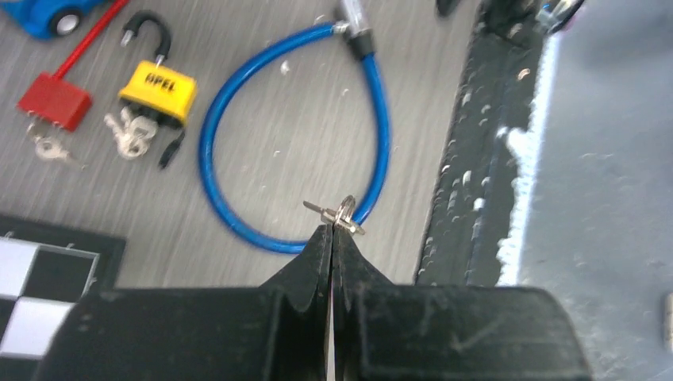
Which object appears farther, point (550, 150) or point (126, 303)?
point (550, 150)

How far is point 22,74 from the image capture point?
10.05 inches

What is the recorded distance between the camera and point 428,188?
36.9 cm

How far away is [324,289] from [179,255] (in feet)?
0.770

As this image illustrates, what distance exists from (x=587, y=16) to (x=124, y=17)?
578 mm

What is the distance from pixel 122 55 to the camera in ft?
0.916

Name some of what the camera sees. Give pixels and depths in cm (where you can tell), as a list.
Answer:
- ring (340, 216)
- yellow padlock (157, 89): 26.0 cm
- red lock (54, 101): 24.5 cm

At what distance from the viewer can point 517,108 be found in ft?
1.374

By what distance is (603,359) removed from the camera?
16.97 inches

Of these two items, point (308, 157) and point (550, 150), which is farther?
point (550, 150)

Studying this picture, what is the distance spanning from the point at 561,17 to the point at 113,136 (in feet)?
1.776

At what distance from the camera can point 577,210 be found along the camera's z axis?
43.8 cm

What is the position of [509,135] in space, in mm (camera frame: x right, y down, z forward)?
(209, -68, 410)

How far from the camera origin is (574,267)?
42.8 centimetres

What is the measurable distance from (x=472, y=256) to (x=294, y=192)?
0.690 ft

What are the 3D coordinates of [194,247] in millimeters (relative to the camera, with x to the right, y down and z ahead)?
(-118, 47, 286)

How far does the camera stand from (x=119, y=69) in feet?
0.911

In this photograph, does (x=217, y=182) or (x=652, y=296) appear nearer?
(x=217, y=182)
